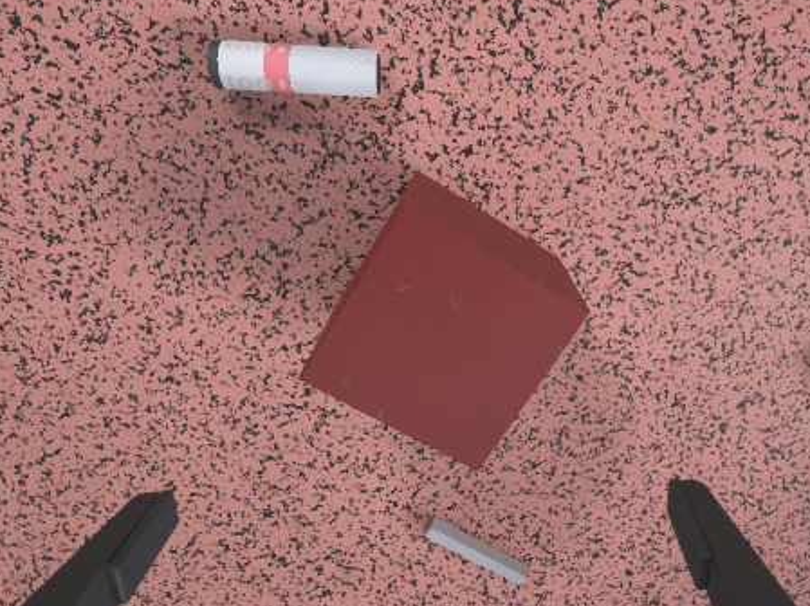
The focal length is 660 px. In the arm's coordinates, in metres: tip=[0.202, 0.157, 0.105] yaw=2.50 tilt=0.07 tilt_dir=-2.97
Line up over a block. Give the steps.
Block: pixel (446, 325)
Going straight down, the gripper lands at: (435, 336)
Offset right in the image ~ 0.003 m
Offset up in the image ~ 0.004 m
Image right, in the arm's axes = (cos(yaw), sin(yaw)) = (cos(2.50), sin(2.50)) = (-0.801, 0.598)
Image up, in the arm's axes = (-sin(yaw), cos(yaw)) = (-0.598, -0.801)
Move = offset right * image right + offset up * image up = 0.003 * (-0.801, 0.598) + 0.004 * (-0.598, -0.801) = (-0.005, -0.001) m
New position = tip + move = (0.202, 0.157) + (-0.005, -0.001) = (0.197, 0.156) m
Distance to move = sqrt((-0.005)**2 + (-0.001)**2) = 0.005 m
Lined up already (within 0.02 m)? 0.005 < 0.02, so yes
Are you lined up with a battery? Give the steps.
Battery: pixel (294, 69)
Going straight down, the gripper lands at: (435, 336)
Offset right in the image ~ -0.040 m
Offset up in the image ~ 0.070 m
Image right, in the arm's axes = (cos(yaw), sin(yaw)) = (cos(2.50), sin(2.50)) = (-0.801, 0.598)
Image up, in the arm's axes = (-sin(yaw), cos(yaw)) = (-0.598, -0.801)
Move = offset right * image right + offset up * image up = -0.040 * (-0.801, 0.598) + 0.070 * (-0.598, -0.801) = (-0.010, -0.080) m
New position = tip + move = (0.202, 0.157) + (-0.010, -0.080) = (0.192, 0.077) m
Distance to move = sqrt((-0.010)**2 + (-0.080)**2) = 0.081 m
Lined up (within 0.02 m)? 0.081 >= 0.02, so no
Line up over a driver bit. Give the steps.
Driver bit: pixel (475, 550)
Going straight down, the gripper lands at: (435, 336)
Offset right in the image ~ 0.010 m
Offset up in the image ~ -0.112 m
Image right, in the arm's axes = (cos(yaw), sin(yaw)) = (cos(2.50), sin(2.50)) = (-0.801, 0.598)
Image up, in the arm's axes = (-sin(yaw), cos(yaw)) = (-0.598, -0.801)
Move = offset right * image right + offset up * image up = 0.010 * (-0.801, 0.598) + (-0.112) * (-0.598, -0.801) = (0.059, 0.096) m
New position = tip + move = (0.202, 0.157) + (0.059, 0.096) = (0.261, 0.253) m
Distance to move = sqrt(0.059**2 + 0.096**2) = 0.113 m
Lined up already (within 0.02 m)? 0.113 >= 0.02, so no
